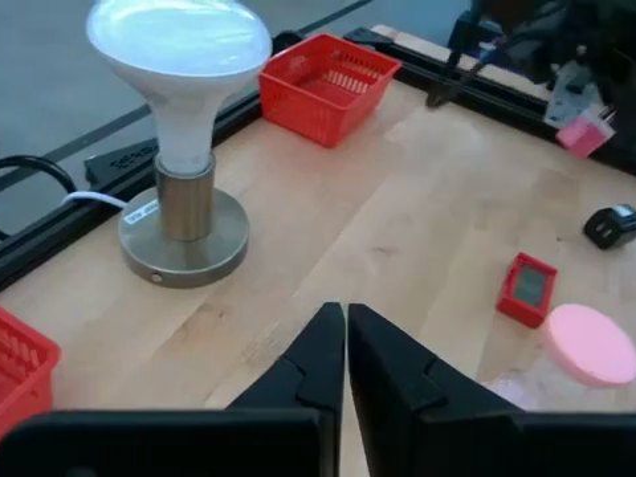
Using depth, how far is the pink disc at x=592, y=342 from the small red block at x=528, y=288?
143 millimetres
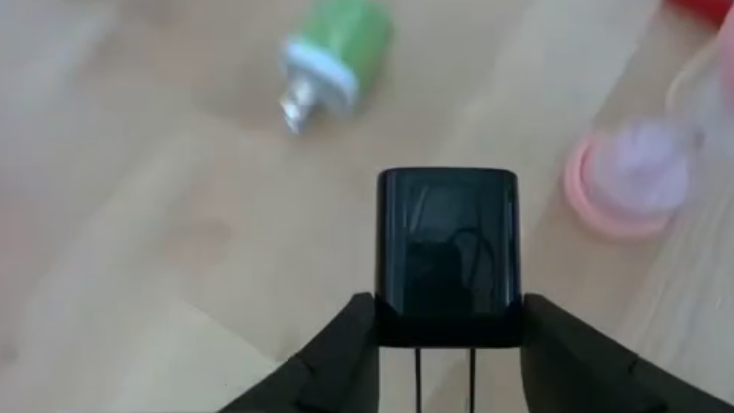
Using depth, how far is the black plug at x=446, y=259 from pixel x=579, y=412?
42 millimetres
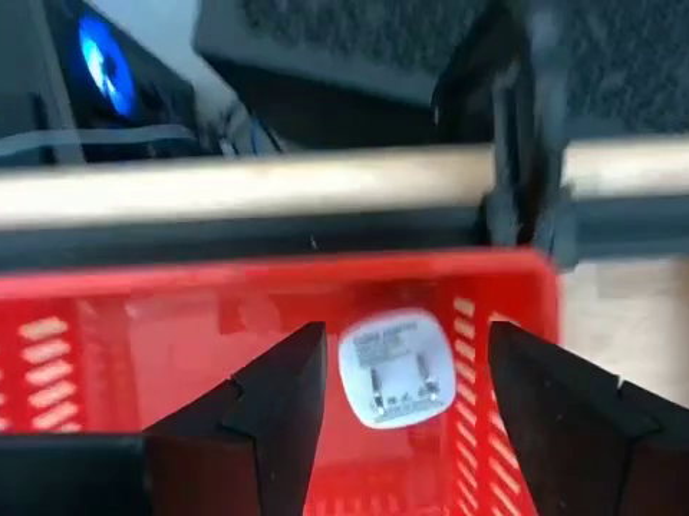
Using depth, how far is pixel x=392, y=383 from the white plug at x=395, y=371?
3 millimetres
